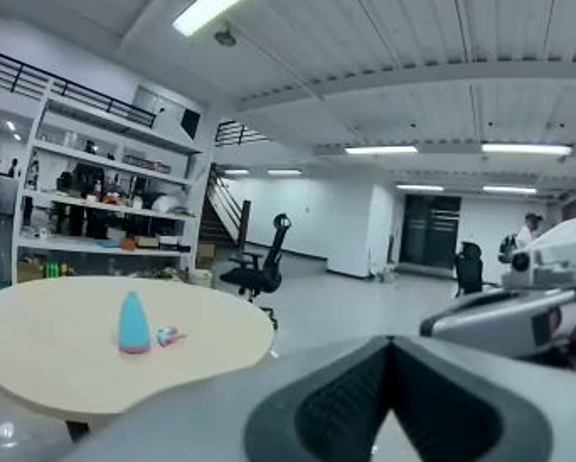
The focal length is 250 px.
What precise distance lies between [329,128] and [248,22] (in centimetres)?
251.3

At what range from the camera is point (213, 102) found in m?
3.719

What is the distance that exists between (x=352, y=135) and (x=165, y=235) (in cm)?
336.4

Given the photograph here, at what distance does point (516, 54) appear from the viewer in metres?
1.315

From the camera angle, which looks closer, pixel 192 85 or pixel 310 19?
pixel 310 19

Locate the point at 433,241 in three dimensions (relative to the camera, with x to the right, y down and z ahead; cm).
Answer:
(313.1, 28.5, 491.9)

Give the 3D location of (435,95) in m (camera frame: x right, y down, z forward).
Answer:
(1.654, -1.657, 2.419)

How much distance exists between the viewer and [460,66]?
1735 mm

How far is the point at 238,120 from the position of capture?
430.6cm

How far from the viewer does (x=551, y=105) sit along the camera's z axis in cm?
163.0

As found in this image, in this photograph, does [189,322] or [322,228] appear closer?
[189,322]

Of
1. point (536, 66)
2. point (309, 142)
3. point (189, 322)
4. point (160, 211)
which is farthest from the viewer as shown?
point (309, 142)

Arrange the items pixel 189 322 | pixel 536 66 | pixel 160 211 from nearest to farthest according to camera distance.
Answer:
pixel 189 322
pixel 536 66
pixel 160 211

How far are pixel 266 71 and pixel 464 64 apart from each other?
231.1 centimetres

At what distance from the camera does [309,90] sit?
9.137 ft

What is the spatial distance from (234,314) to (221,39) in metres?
2.136

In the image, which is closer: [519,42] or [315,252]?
[519,42]

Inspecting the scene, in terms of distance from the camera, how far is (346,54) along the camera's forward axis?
2239 mm

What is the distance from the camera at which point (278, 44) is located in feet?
7.754

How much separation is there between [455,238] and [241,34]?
5222mm

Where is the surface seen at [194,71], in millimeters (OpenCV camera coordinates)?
(-1405, -2096, 3265)

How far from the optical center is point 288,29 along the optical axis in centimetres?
209.3

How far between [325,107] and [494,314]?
389.4cm
